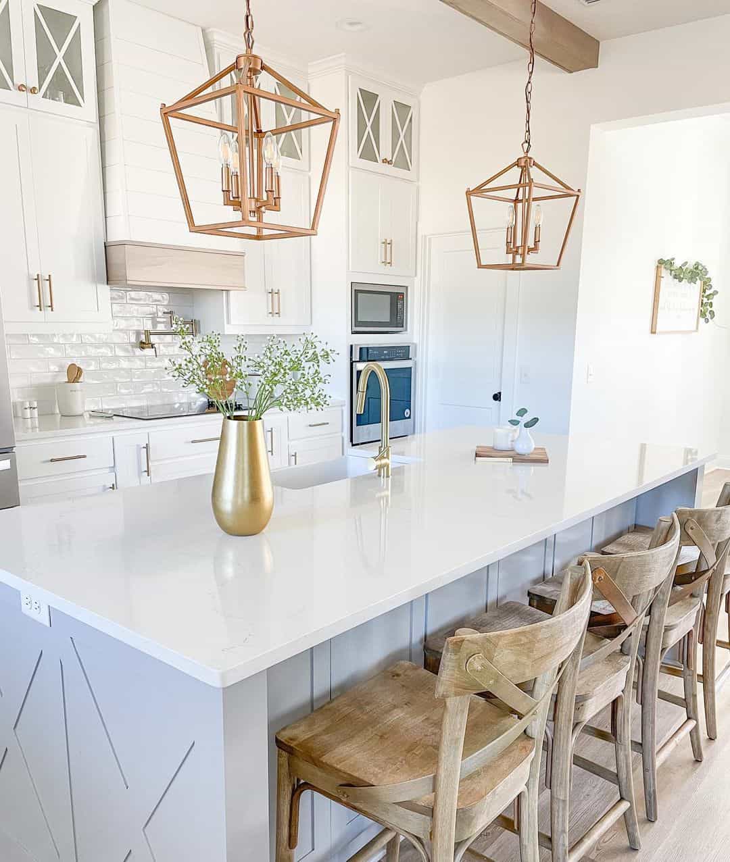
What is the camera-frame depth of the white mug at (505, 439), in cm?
277.5
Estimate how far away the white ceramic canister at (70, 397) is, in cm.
371.3
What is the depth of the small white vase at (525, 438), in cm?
270.1
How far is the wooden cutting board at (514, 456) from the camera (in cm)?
268.0
